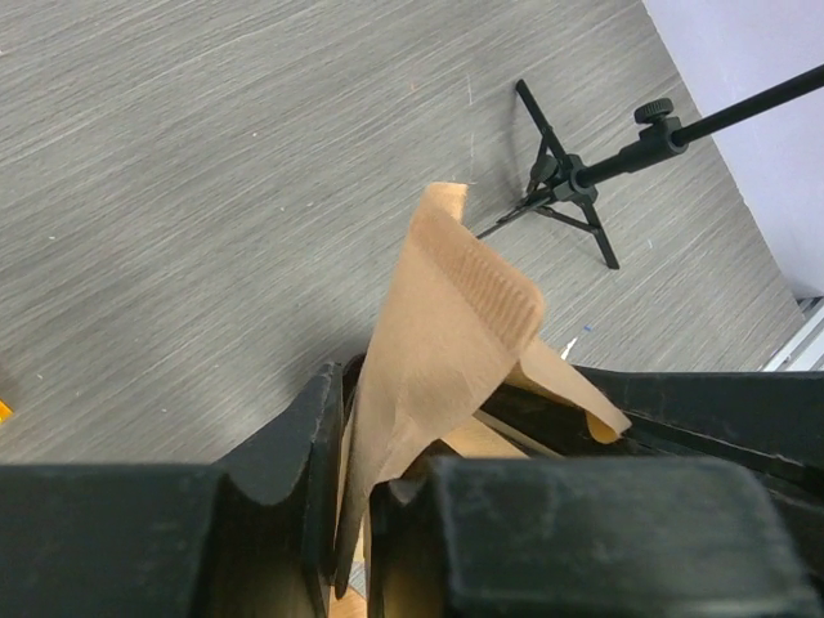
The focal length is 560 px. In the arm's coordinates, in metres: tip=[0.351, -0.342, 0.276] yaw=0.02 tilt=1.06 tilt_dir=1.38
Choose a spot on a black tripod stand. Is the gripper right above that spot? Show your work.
Black tripod stand: pixel (564, 180)
Going straight down, the gripper lands at: (348, 378)
Gap right in the picture ≈ 0.231 m
Gap up in the picture ≈ 0.152 m
Picture right, in the arm's axes = (cos(yaw), sin(yaw)) = (cos(0.02), sin(0.02)) = (1.000, 0.020)
Picture up, in the arm's axes = (-sin(yaw), cos(yaw)) = (-0.020, 1.000)
Move = gap right × picture right + gap up × picture up = 0.231 × (1.000, 0.020) + 0.152 × (-0.020, 1.000) = (0.228, 0.157) m
Target = tip + move = (0.351, -0.342) + (0.228, 0.157) = (0.579, -0.185) m
Length of the move = √(0.228² + 0.157²) = 0.277 m
Lined up (within 0.02 m)? 0.277 ≥ 0.02, so no
